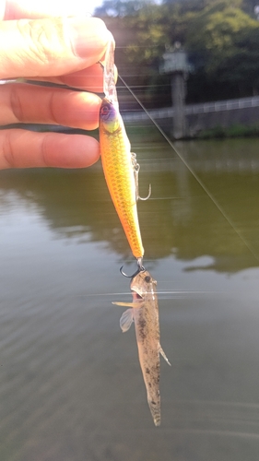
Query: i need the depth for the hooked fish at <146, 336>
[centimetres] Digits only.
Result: 22.7
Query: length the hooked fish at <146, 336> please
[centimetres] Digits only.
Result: 5.8
